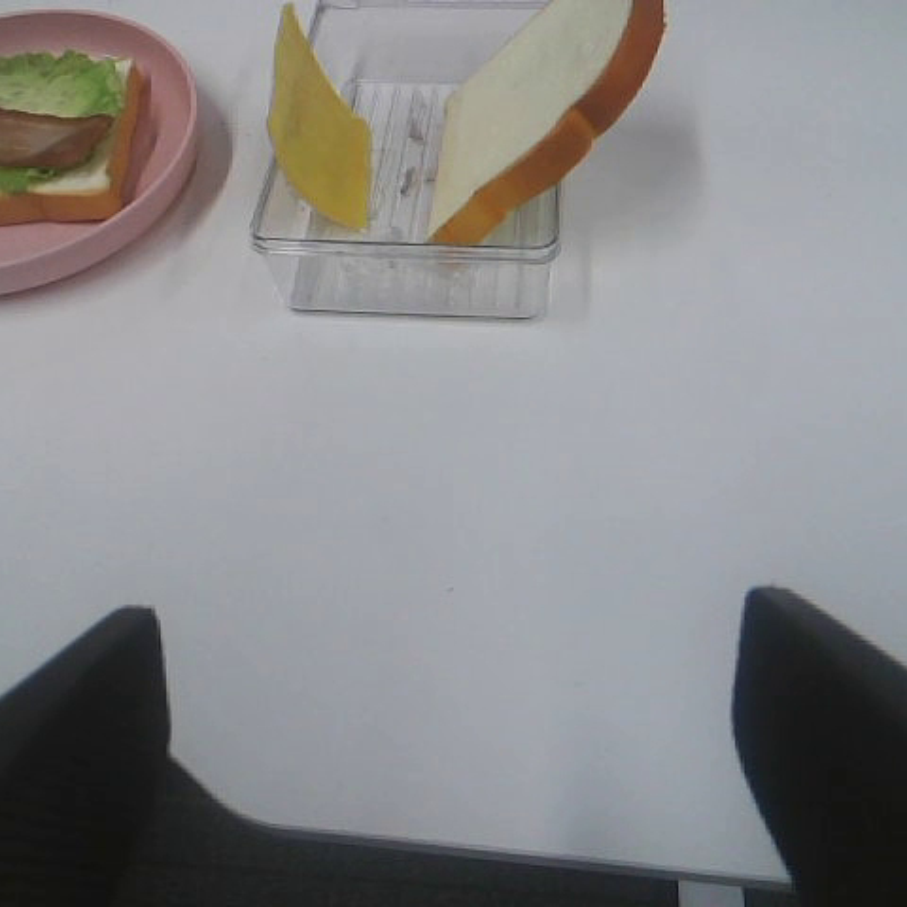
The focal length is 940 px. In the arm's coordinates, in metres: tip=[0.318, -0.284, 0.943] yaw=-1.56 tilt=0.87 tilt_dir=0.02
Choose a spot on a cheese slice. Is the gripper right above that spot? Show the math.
Cheese slice: at (318, 136)
Going straight down, the gripper lands at: (435, 837)
Error right in the picture ≈ -0.054 m
Error up in the picture ≈ 0.311 m
Picture right, in the arm's axes = (cos(yaw), sin(yaw)) = (cos(-1.56), sin(-1.56)) = (0.011, -1.000)
Picture up, in the arm's axes = (-sin(yaw), cos(yaw)) = (1.000, 0.011)
Move = error right × picture right + error up × picture up = -0.054 × (0.011, -1.000) + 0.311 × (1.000, 0.011) = (0.310, 0.057) m
Goal = tip + move = (0.318, -0.284) + (0.310, 0.057) = (0.628, -0.227) m
Length of the move = √(0.310² + 0.057²) = 0.315 m
Lined up (within 0.02 m)? 0.315 ≥ 0.02, so no
